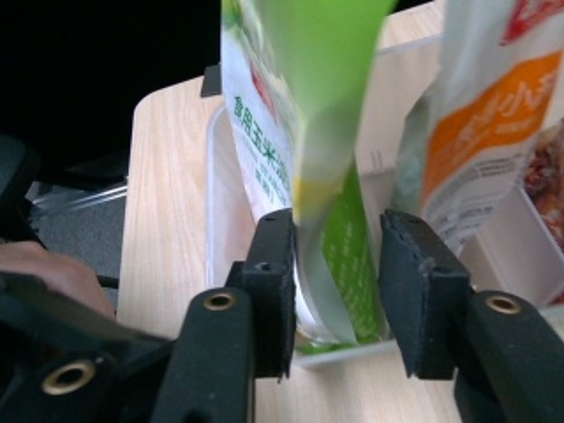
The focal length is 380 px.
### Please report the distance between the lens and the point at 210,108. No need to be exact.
37 centimetres.

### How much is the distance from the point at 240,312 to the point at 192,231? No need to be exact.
24 centimetres.

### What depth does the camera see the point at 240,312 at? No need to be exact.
7 centimetres.

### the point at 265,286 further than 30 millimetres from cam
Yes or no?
Yes.

